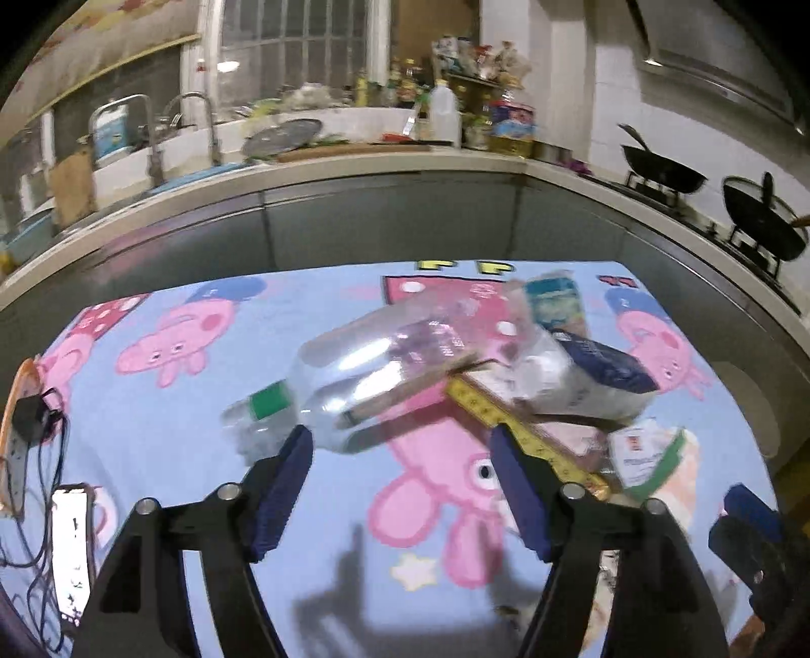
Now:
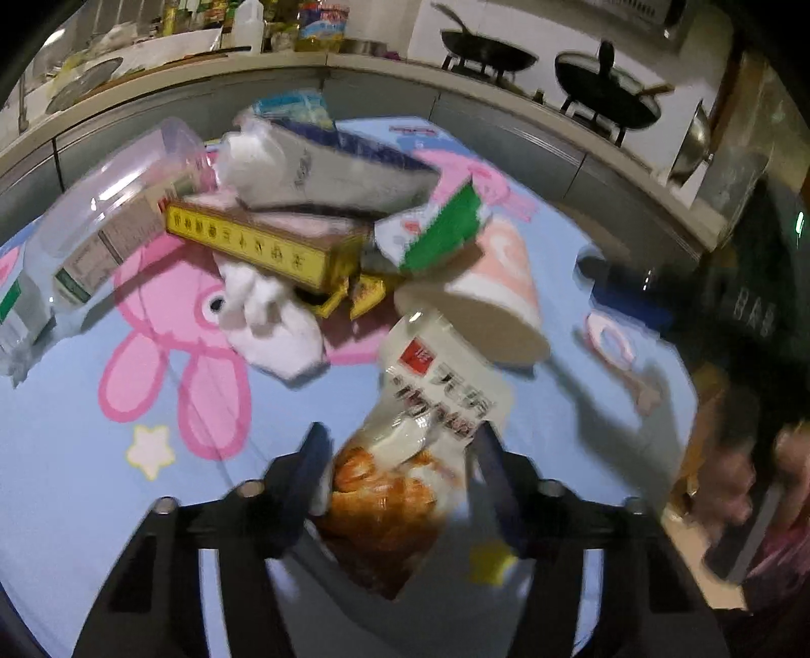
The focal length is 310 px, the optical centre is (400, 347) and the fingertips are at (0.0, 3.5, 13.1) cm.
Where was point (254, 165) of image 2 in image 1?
[553, 391]
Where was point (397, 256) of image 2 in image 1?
[626, 476]
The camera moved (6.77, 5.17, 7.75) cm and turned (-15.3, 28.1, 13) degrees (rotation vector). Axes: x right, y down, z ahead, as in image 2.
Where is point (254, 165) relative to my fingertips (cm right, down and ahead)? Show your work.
In image 1: (553, 391)
Lens distortion: too large to triangulate
Depth ≈ 11.5 cm
Right of the camera ≈ -6.8 cm
Down from the camera ≈ -8.5 cm
From the fingertips = (right, down, depth) − fingertips = (-6.8, -8.5, 11.5) − (0.0, 3.5, 13.1) = (-6.8, -12.0, -1.6) cm
Between the fingers? no
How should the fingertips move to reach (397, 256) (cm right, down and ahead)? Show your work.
In image 1: (626, 476)
Lens distortion: too large to triangulate
Depth ≈ 14.4 cm
Right of the camera ≈ -0.1 cm
Down from the camera ≈ -4.4 cm
From the fingertips = (right, down, depth) − fingertips = (-0.1, -4.4, 14.4) − (0.0, 3.5, 13.1) = (-0.1, -7.9, 1.3) cm
Between the fingers? no
